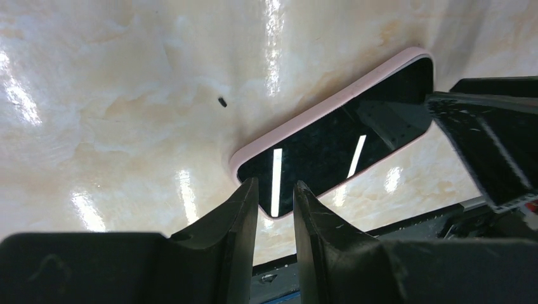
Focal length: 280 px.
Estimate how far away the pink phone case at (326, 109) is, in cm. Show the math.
Real size ≈ 14.3 cm
Opposite edges: (231, 172), (420, 48)
Apparent size = √((420 - 231)² + (172 - 48)²) = 226 px
Distance from the camera = focal length × real size / apparent size = 280 × 14.3 / 226 = 17.7 cm
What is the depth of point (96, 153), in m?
0.146
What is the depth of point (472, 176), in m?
0.168
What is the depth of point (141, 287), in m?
0.031
